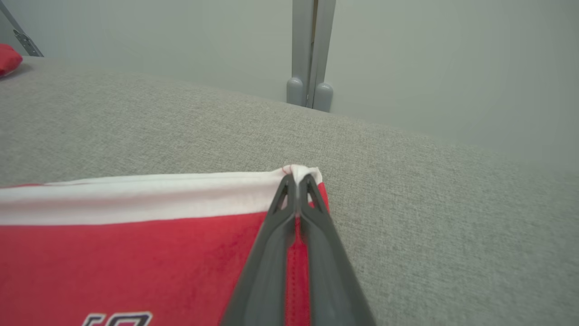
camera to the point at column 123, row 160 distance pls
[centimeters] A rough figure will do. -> 16 cm
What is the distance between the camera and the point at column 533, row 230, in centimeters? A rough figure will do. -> 14 cm
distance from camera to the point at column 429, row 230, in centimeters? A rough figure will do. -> 14 cm
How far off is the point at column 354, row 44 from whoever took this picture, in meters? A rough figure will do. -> 0.41 m
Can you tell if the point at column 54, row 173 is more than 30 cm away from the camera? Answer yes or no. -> no
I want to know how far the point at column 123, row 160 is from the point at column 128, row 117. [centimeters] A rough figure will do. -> 6 cm
